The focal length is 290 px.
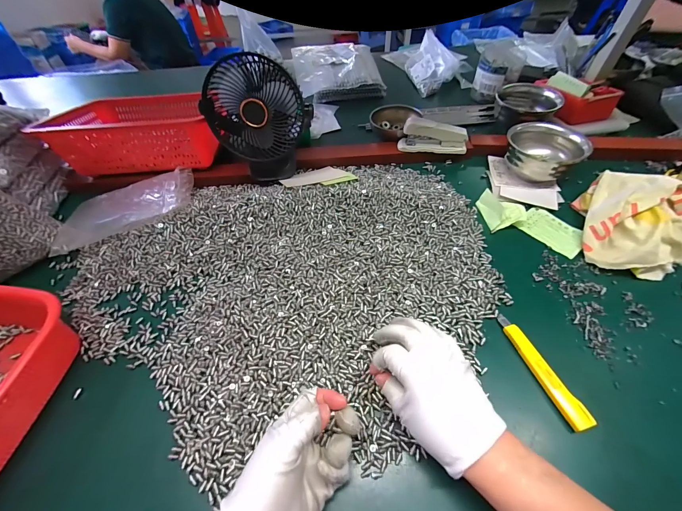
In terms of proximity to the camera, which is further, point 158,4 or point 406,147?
point 158,4

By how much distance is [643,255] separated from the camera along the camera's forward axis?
14.68 inches

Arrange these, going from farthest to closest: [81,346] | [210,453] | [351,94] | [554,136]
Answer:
[351,94]
[554,136]
[81,346]
[210,453]

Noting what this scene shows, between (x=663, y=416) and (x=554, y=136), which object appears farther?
(x=554, y=136)

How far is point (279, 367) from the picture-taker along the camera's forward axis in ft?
1.064

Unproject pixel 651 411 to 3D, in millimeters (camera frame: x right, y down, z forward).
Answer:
(320, 160, 301)

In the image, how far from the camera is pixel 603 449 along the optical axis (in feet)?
0.915

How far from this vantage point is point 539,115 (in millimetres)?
579

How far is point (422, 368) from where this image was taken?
0.857 feet

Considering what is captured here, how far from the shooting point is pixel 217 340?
349mm

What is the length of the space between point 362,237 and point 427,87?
21.82 inches

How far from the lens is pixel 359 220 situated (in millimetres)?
465

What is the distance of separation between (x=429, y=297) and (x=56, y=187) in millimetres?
684

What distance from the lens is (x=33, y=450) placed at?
0.986 feet

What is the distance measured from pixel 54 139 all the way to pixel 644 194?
2.975ft

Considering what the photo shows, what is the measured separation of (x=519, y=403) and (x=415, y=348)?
5.45 inches

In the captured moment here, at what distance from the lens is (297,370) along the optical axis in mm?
323

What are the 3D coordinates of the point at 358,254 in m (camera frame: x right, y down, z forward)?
(0.025, -0.002, 0.430)

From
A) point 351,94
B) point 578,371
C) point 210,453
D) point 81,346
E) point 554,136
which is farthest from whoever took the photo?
point 351,94

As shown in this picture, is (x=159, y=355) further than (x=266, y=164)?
No

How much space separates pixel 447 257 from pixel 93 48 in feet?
7.705

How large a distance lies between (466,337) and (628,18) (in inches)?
27.94

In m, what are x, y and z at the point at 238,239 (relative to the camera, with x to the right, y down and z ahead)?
(-0.155, -0.024, 0.441)
